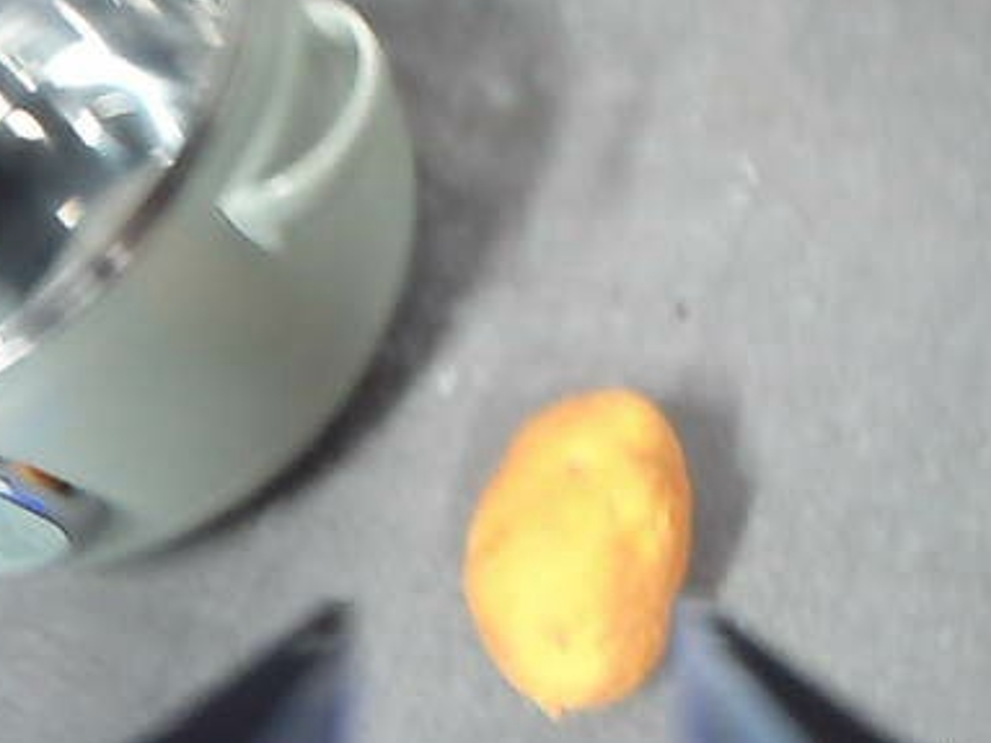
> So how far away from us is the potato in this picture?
~0.320 m
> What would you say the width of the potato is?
~0.066 m
